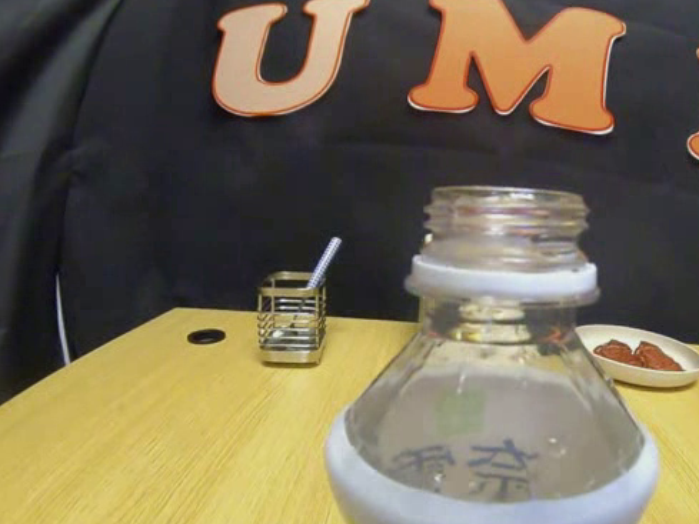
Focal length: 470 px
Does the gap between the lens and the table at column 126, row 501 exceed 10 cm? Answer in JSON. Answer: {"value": true}
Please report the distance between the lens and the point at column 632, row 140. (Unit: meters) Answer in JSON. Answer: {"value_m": 0.689}
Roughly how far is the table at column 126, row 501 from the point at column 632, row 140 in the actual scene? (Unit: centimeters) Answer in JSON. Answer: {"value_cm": 87.6}
